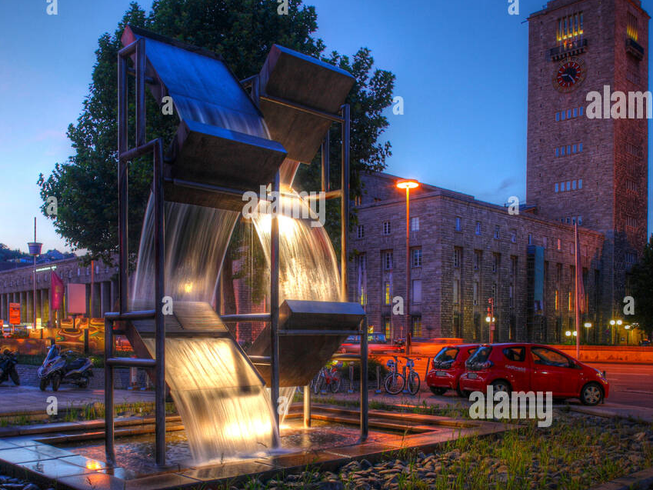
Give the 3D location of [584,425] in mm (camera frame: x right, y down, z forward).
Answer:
(4193, 2949, 11699)

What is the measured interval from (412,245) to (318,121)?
51161 millimetres

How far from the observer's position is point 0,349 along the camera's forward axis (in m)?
34.8

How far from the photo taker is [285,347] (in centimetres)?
899

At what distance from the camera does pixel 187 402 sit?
25.4 feet

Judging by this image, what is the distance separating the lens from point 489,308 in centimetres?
6154

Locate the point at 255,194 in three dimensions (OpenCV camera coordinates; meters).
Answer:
(-0.88, -0.63, 8.62)

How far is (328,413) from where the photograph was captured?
12.4 m

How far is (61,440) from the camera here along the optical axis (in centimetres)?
922

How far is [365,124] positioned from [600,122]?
6562 cm

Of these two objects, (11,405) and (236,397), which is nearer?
(236,397)

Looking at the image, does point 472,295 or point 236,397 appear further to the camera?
point 472,295

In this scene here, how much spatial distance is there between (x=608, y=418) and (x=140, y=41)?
10525mm

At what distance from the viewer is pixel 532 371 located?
1737cm

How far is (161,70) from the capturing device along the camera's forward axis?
8.14 m

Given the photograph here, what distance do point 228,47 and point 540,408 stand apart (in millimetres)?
14398

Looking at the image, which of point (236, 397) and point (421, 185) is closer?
point (236, 397)

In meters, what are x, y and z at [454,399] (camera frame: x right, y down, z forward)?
(3.29, 4.00, 18.35)

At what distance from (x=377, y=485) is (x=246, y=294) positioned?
4178 centimetres

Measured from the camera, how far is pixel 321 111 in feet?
32.7

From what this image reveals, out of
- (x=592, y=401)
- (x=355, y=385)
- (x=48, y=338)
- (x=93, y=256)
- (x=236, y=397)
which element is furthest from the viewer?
(x=48, y=338)

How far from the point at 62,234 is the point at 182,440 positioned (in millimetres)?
18067

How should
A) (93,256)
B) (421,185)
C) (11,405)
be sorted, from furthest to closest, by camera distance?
(421,185), (93,256), (11,405)
